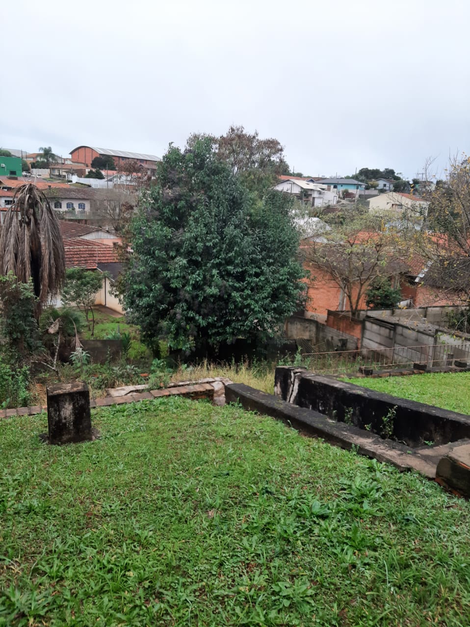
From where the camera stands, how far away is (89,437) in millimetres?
4648

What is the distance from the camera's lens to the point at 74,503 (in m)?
3.18

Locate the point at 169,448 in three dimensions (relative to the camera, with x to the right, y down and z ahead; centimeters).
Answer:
(-64, 131, 416)

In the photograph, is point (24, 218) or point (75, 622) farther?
point (24, 218)

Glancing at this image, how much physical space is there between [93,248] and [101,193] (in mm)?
18210

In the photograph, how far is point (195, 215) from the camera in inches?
418

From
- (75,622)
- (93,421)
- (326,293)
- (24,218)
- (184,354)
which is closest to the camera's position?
(75,622)

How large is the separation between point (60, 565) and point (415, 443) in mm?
4149

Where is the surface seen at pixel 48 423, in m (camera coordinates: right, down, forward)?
(-1.93, 1.15, 4.46)

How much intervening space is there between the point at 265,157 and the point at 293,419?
1642cm

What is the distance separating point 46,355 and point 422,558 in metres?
10.1

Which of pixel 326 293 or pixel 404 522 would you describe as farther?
pixel 326 293

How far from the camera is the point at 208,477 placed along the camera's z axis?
349 centimetres

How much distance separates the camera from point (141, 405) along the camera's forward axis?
5805 mm

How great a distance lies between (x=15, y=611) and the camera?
7.18ft

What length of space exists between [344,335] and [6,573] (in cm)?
1331

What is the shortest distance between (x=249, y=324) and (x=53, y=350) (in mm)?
5784

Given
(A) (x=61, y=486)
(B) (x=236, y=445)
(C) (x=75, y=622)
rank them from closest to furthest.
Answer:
(C) (x=75, y=622) < (A) (x=61, y=486) < (B) (x=236, y=445)

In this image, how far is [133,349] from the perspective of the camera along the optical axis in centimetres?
1388

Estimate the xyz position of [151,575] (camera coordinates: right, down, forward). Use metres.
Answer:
(-0.48, 1.50, 2.45)

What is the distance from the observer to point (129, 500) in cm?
321

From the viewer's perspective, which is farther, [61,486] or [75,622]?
[61,486]

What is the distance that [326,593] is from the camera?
2.32 m
